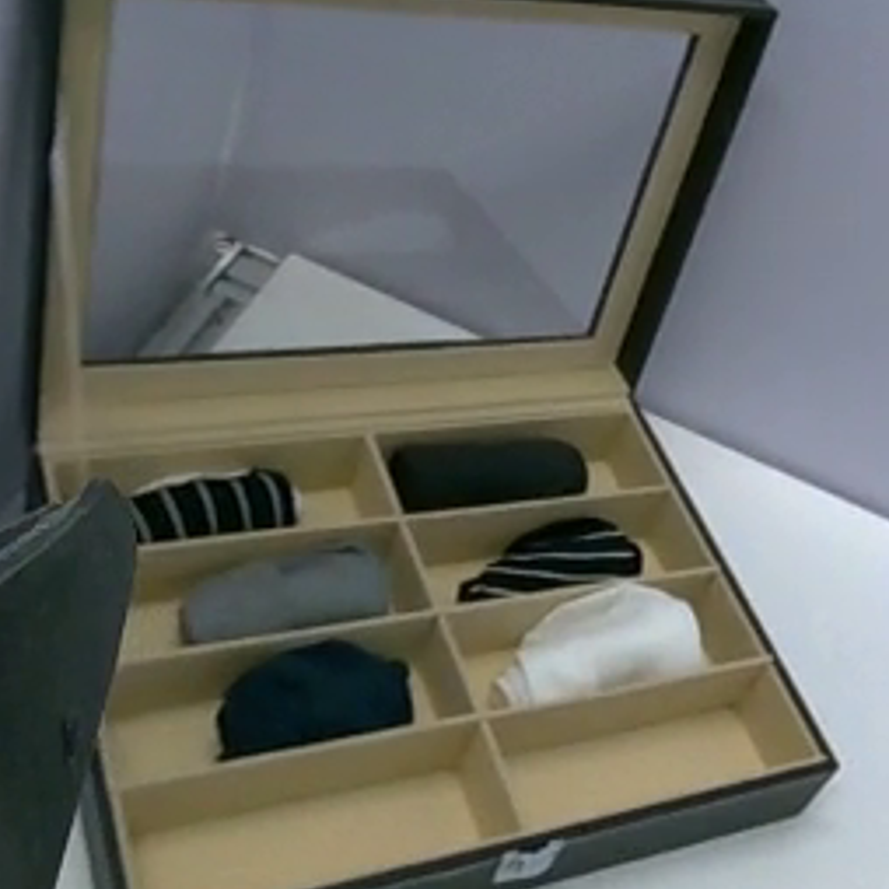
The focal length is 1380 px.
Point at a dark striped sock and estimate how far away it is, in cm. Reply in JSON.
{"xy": [575, 551], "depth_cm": 72.9}
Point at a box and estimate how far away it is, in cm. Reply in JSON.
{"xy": [376, 204], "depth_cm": 84.0}
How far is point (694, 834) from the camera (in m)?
0.65
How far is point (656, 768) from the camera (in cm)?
68.3
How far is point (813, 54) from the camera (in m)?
0.72
